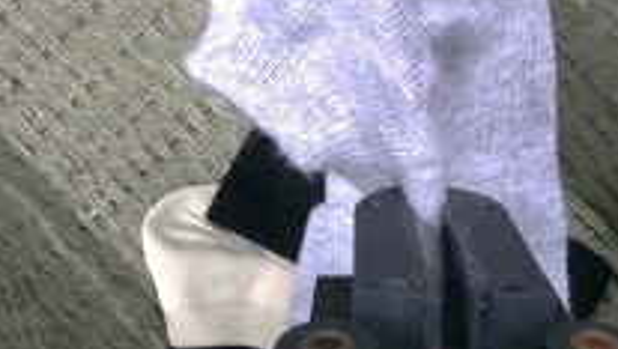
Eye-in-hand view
What is the range offset of pixel (40, 347) behind pixel (329, 338)?
Roughly 20.0 cm.
